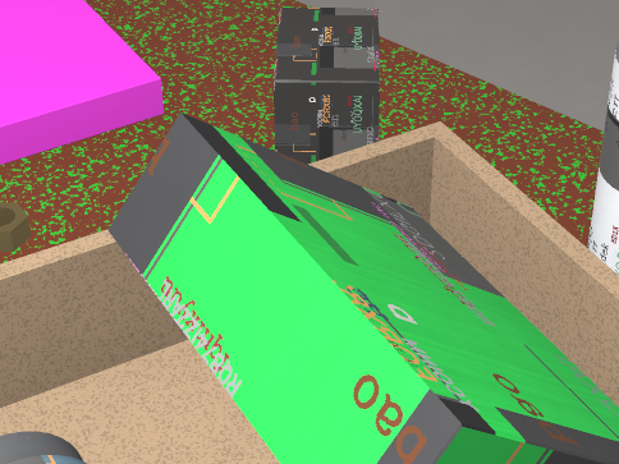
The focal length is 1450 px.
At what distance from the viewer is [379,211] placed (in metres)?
0.66

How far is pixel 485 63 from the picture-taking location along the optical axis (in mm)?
2658

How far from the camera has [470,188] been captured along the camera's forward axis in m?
0.70

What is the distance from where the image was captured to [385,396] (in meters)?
0.49

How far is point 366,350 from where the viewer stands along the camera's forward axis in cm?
49.8

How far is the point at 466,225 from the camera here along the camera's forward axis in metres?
0.71

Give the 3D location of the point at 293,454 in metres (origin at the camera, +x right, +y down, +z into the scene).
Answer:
(-0.006, 0.078, 0.509)

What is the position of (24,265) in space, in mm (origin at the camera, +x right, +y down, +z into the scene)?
(-124, 15, 634)

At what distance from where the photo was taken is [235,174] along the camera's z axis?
0.57m

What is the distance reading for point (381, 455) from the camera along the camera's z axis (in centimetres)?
48.1

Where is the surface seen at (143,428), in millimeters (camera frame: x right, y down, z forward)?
(-75, 89, 655)

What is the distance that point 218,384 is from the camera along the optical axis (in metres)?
0.68
